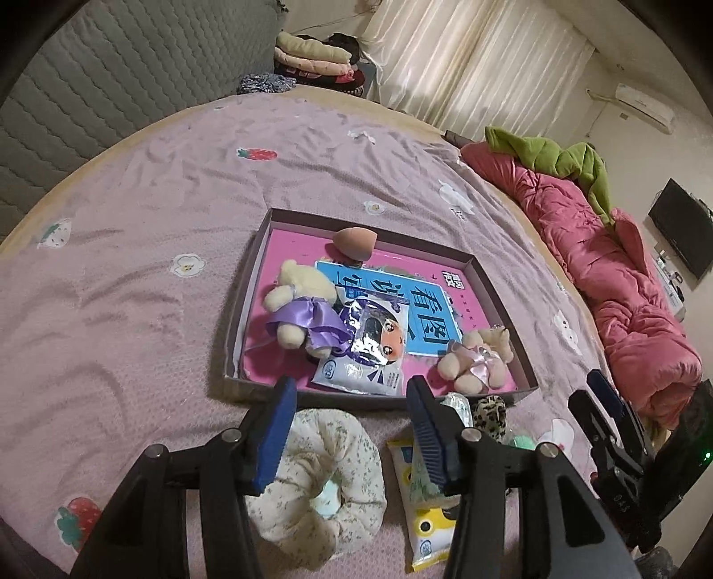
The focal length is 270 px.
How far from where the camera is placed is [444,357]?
246 mm

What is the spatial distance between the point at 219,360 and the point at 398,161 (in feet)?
1.99

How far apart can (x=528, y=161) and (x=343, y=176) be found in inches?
32.86

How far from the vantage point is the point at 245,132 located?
1.521 ft

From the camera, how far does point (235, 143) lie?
1.388ft

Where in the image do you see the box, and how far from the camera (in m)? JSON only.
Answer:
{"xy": [465, 286], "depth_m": 0.371}

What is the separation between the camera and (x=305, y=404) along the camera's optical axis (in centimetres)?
18.7

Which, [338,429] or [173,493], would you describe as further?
[338,429]

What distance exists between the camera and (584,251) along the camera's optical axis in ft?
2.05

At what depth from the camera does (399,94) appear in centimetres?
200.5

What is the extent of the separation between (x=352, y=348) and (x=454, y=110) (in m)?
2.90

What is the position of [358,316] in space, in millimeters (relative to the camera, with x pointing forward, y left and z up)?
(232, -4, -5)

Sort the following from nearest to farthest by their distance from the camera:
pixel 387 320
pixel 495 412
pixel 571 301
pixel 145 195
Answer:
1. pixel 495 412
2. pixel 387 320
3. pixel 145 195
4. pixel 571 301

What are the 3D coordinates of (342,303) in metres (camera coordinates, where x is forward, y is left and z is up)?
(0.240, 0.010, 0.007)

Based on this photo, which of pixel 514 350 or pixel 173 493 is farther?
pixel 514 350

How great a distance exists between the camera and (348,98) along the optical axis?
1162 millimetres

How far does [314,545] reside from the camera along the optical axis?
4.13 inches

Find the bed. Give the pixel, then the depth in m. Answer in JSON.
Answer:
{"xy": [134, 267], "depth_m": 0.206}

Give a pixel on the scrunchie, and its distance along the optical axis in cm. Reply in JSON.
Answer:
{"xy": [319, 477], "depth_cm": 13.0}

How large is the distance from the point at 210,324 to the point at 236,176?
268 mm
